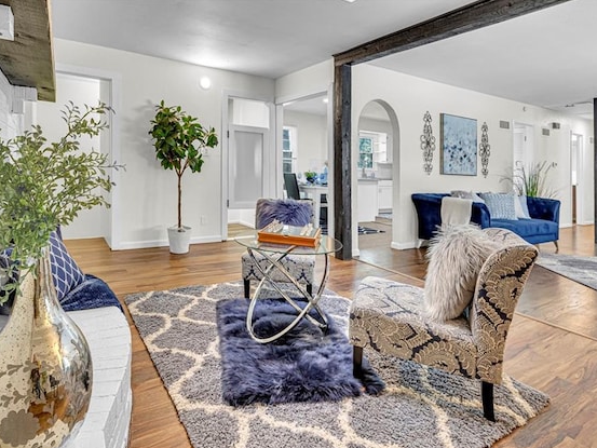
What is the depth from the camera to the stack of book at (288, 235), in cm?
244.5
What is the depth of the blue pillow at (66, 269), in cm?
203.5
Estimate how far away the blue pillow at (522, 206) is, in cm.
577.3
